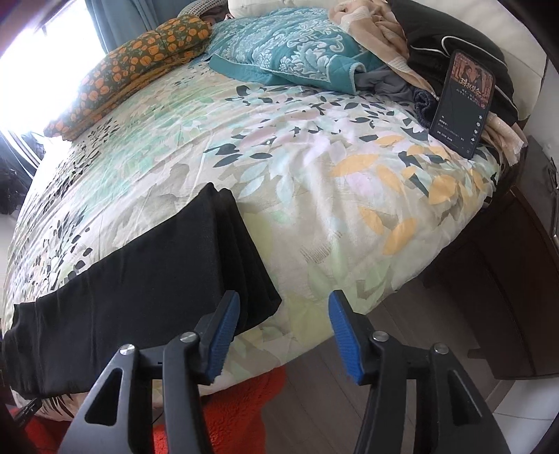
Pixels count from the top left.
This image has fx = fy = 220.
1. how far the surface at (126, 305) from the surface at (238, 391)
151 millimetres.
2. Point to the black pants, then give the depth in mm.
(147, 279), 171 millimetres
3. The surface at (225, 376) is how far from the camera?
160 millimetres.
